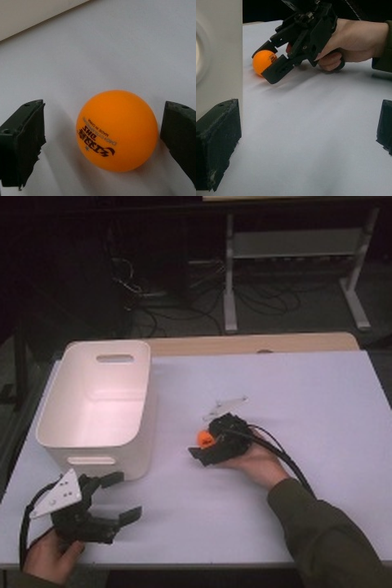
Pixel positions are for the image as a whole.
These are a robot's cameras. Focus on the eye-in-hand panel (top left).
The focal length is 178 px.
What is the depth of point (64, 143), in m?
0.109
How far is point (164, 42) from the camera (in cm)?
14.9
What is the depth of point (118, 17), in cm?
16.7
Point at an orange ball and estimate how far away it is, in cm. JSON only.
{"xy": [117, 129], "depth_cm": 7.3}
